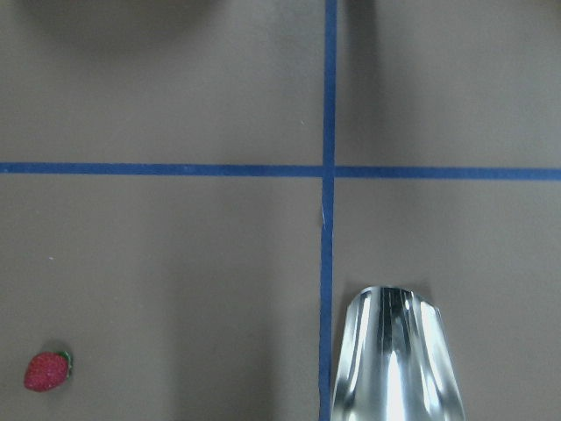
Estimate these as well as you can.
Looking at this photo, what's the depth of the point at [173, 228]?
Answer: Roughly 35.1cm.
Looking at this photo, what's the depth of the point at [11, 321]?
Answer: Roughly 35.6cm.
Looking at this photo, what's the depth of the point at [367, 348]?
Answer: Roughly 32.4cm.
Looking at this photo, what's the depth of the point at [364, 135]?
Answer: Roughly 34.5cm.
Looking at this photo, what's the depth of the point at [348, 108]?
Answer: Roughly 34.7cm.
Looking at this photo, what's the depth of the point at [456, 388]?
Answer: Roughly 31.9cm.
